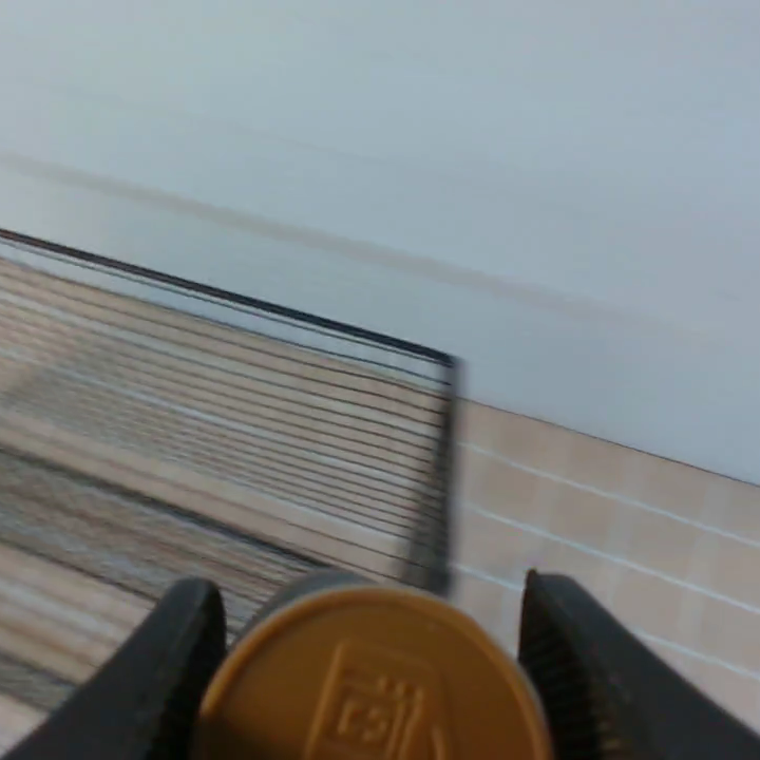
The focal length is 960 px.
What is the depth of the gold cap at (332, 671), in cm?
8.8
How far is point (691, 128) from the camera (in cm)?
37.5
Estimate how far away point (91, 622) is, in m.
0.594
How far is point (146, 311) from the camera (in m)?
0.712
